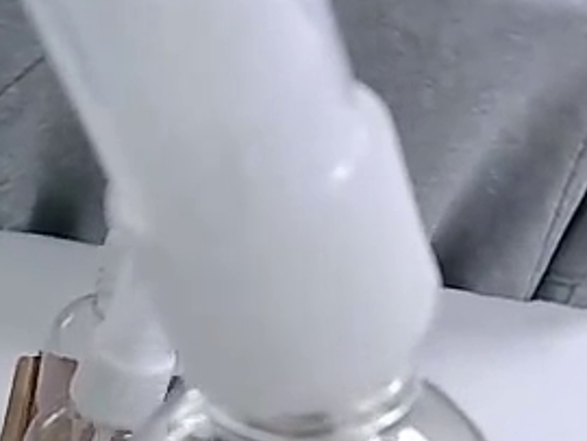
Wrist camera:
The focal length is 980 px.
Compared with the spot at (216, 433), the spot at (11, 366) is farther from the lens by 318mm.
